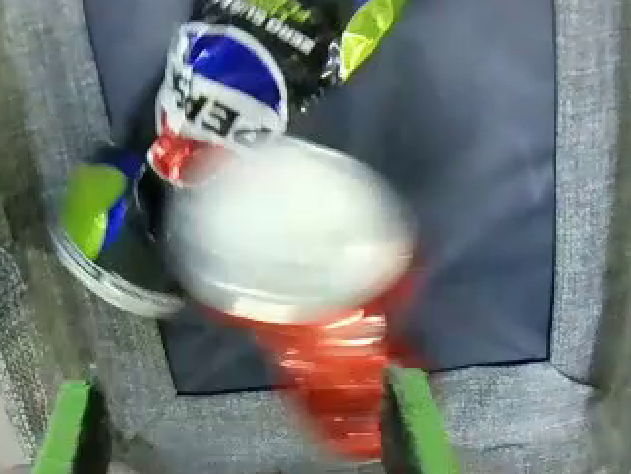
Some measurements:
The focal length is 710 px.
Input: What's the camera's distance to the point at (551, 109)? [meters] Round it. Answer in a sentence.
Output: Relative to the camera, the point at (551, 109) sits at a depth of 0.25 m.
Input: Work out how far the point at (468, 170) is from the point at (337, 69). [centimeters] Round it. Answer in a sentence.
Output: In the real scene, the point at (468, 170) and the point at (337, 69) are separated by 8 cm, point to point.
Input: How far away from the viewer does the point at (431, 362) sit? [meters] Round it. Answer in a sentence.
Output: Seen from the camera, the point at (431, 362) lies at a depth of 0.29 m.
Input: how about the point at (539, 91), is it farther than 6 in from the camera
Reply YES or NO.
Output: YES
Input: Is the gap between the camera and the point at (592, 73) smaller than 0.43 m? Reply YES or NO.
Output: YES
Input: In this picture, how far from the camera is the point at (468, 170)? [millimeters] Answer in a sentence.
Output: The point at (468, 170) appears at a camera distance of 259 mm.
